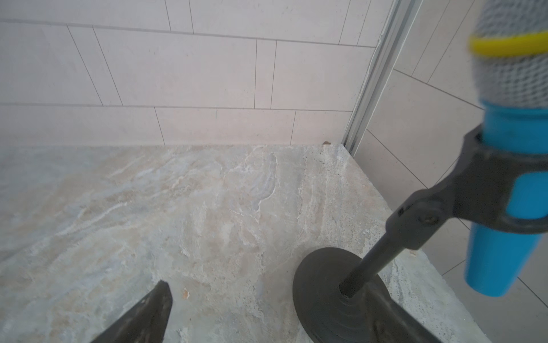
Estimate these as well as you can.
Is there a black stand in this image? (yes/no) yes
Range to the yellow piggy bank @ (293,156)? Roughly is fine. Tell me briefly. I don't see any yellow piggy bank in this image.
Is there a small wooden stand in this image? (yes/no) no
